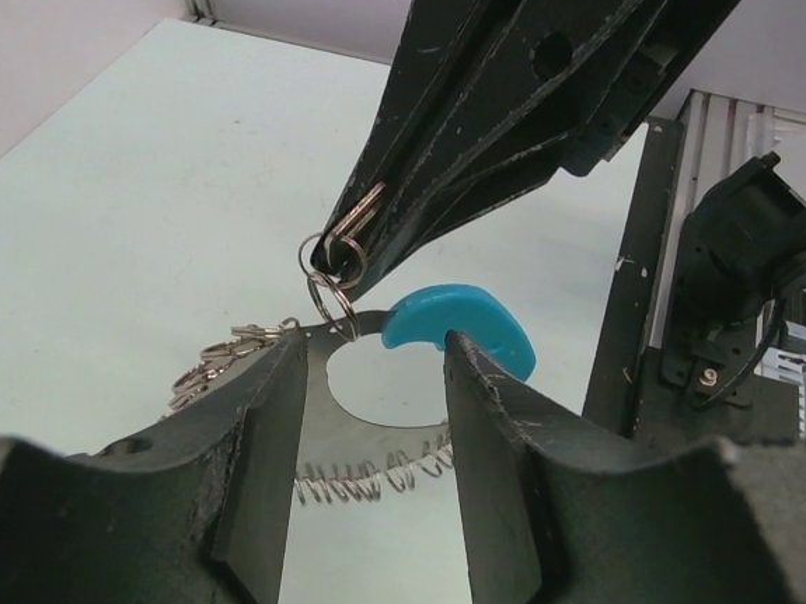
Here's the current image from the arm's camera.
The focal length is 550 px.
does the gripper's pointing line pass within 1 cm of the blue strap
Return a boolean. False
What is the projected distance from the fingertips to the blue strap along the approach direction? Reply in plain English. It's 2.3 cm.
